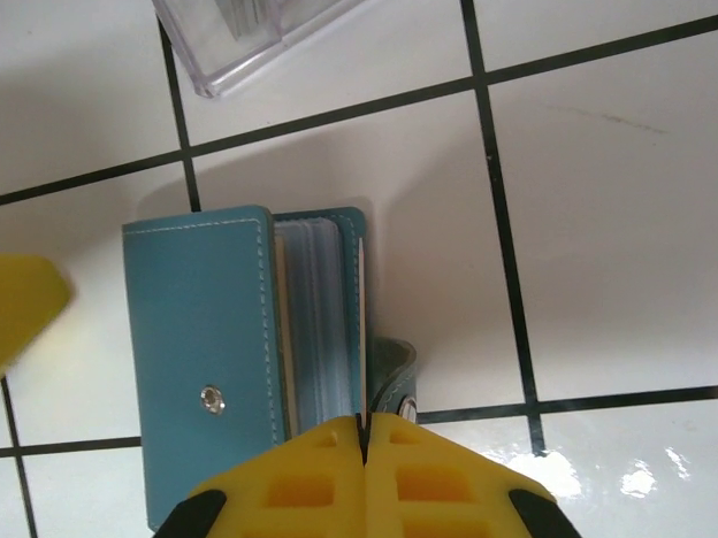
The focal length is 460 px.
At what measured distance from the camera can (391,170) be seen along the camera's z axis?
0.143m

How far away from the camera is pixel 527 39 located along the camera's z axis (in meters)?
0.132

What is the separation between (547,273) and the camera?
0.442ft

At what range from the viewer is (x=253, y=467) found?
69 millimetres

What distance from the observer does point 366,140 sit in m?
0.144

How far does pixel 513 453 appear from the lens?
0.140m

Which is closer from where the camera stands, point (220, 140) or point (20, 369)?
point (220, 140)

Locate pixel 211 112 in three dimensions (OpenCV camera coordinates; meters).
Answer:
(-0.050, -0.053, 0.154)

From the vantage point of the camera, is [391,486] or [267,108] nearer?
[391,486]

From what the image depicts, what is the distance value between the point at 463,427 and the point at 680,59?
0.399 feet

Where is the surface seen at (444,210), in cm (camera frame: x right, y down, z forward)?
(2.6, -1.8, 14.0)

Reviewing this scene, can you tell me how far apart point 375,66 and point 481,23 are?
33mm

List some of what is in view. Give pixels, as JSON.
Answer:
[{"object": "thin tan credit card", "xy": [363, 323]}]

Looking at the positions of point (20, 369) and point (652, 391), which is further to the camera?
point (20, 369)

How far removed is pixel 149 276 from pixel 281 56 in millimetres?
82

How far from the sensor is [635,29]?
12.6cm

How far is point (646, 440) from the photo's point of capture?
13.2 cm

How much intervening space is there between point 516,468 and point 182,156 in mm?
151
